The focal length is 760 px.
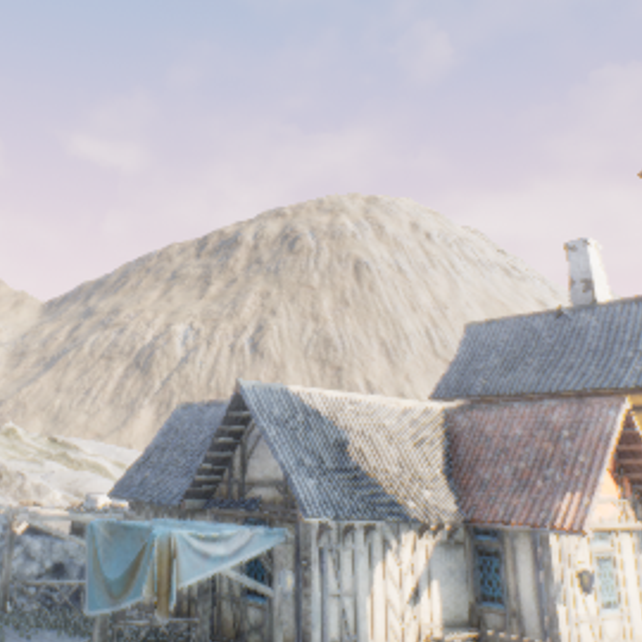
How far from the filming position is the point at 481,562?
2099cm

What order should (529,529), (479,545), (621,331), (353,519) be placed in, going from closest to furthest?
(353,519) < (529,529) < (479,545) < (621,331)

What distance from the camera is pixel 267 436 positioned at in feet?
61.7

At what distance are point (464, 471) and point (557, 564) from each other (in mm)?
3311

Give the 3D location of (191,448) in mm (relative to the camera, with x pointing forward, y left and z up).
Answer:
(24340, 4209, -3784)

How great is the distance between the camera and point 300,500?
57.8 ft

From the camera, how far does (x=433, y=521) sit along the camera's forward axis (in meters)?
20.0

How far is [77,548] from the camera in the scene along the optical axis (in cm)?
2736

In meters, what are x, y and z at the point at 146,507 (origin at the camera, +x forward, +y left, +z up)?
(24.07, 5.53, -5.53)

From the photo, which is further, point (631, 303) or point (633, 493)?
point (631, 303)

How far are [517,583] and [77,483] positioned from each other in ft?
69.3

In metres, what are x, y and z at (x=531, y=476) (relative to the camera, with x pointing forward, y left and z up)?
(20.77, -4.93, -3.58)

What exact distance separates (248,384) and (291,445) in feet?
6.36

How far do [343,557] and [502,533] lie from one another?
437cm

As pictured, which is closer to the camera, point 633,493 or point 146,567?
point 146,567

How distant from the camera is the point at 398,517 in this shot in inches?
755

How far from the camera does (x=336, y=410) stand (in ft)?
70.3

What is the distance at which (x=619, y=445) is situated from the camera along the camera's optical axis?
71.0ft

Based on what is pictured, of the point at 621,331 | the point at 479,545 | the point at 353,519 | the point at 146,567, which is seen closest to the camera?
the point at 146,567

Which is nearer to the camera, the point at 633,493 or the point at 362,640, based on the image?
the point at 362,640

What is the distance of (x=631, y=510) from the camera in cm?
2205

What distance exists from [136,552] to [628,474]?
12894 millimetres

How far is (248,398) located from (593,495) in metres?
8.04
